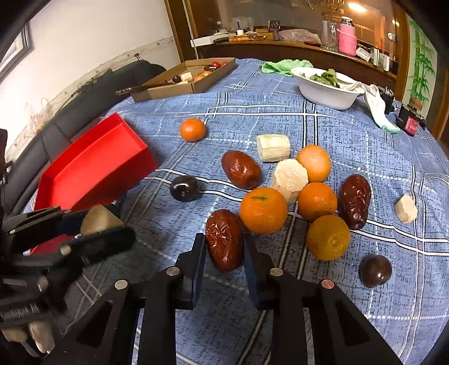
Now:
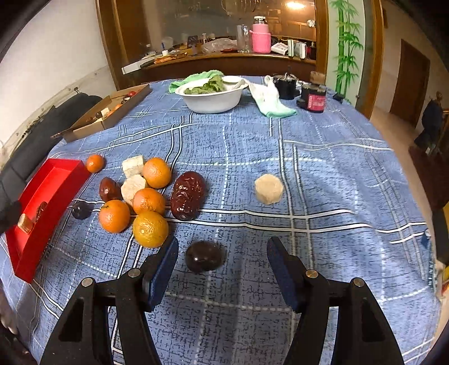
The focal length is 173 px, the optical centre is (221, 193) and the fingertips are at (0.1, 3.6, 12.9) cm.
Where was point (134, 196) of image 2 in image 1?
[303, 190]
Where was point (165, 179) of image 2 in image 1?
[326, 174]
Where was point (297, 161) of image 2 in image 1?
[421, 187]
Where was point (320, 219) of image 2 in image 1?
[431, 244]
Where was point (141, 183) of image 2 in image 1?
[302, 173]
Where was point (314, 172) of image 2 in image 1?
[429, 201]
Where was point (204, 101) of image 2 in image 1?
[323, 93]
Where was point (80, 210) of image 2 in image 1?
[190, 189]
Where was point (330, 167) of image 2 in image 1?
[438, 200]
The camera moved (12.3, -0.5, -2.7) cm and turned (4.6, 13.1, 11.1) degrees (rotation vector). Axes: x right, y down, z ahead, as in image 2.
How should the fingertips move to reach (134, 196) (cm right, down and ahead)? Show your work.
In image 1: (303, 190)
Lens distortion: too large to triangulate
Depth ≈ 15.5 cm
Right of the camera ≈ -8.6 cm
Down from the camera ≈ 0.3 cm
Offset = (right, down, depth) - fingertips = (-8.6, 0.3, 15.5) - (0.1, 3.6, 12.9) = (-8.7, -3.3, 2.6) cm
Would closing now pinch that exact spot? no
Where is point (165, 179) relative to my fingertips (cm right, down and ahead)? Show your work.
In image 1: (326, 174)
Lens distortion: too large to triangulate
Depth ≈ 18.4 cm
Right of the camera ≈ -6.3 cm
Down from the camera ≈ -1.6 cm
Offset = (right, down, depth) - fingertips = (-6.3, -1.6, 18.4) - (0.1, 3.6, 12.9) = (-6.4, -5.2, 5.5) cm
Would closing now pinch that exact spot? no
